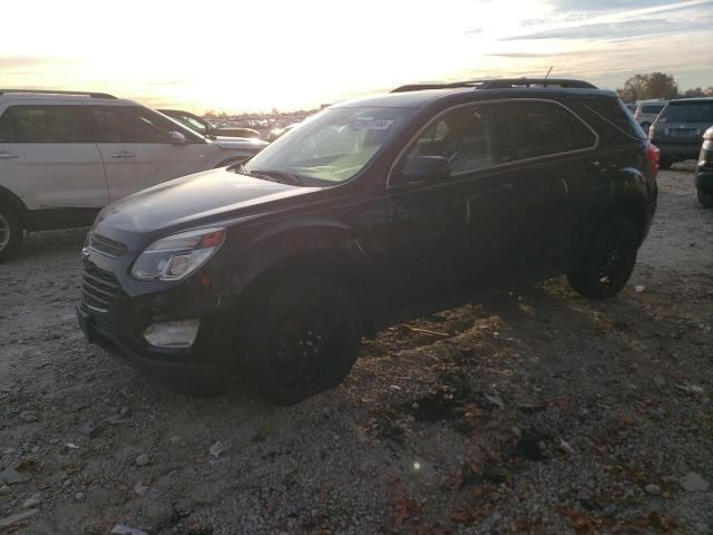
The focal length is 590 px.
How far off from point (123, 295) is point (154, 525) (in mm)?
1185

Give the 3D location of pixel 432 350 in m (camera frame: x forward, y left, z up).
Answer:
(4.17, -0.54, -0.59)

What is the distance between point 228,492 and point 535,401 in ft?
6.09

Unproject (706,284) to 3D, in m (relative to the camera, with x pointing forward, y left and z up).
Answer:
(5.61, -3.36, -0.17)

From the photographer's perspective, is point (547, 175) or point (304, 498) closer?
point (304, 498)

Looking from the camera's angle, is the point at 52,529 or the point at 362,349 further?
the point at 362,349

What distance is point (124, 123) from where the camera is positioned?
25.1 feet

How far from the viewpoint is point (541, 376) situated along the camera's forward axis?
3.83 meters

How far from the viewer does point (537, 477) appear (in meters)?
2.83

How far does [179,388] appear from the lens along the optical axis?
3.13m

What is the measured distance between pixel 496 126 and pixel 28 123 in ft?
18.7

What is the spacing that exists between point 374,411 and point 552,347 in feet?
5.21

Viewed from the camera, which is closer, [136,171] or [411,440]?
[411,440]

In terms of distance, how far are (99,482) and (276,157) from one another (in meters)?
2.53

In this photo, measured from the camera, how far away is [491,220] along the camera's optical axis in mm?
4016

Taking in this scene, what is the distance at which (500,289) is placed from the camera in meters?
4.25

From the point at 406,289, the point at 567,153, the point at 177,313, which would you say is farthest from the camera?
the point at 567,153

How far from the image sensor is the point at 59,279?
242 inches

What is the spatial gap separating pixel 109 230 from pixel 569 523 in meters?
2.86

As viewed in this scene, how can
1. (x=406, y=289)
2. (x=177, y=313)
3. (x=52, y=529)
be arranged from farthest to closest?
(x=406, y=289)
(x=177, y=313)
(x=52, y=529)

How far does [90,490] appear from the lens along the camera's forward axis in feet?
9.13

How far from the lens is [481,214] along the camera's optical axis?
3951 millimetres

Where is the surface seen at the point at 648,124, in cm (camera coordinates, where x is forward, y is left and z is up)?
(1692, -845, 414)
